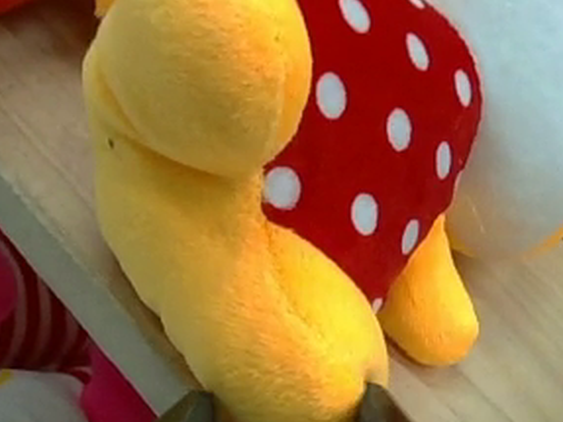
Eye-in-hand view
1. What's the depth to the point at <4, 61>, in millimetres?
About 212 millimetres.
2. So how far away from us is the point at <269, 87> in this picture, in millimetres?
Estimated at 123 millimetres.
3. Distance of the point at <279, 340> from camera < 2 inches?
No
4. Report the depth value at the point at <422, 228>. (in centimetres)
About 17.8 centimetres.
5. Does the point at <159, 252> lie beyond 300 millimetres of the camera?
No
